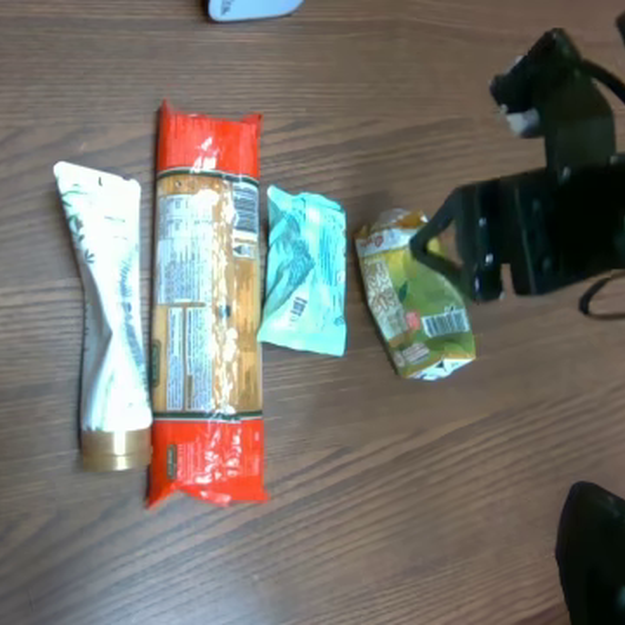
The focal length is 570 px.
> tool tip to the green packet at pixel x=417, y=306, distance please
about 38.4 cm
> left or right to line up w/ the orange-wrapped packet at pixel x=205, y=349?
left
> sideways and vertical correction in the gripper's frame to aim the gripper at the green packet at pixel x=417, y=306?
13.3 cm right, then 12.2 cm down
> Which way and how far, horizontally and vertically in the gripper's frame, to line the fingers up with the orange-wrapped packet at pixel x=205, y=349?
3.3 cm left, then 12.9 cm down
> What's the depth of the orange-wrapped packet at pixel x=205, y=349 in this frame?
about 40.6 cm
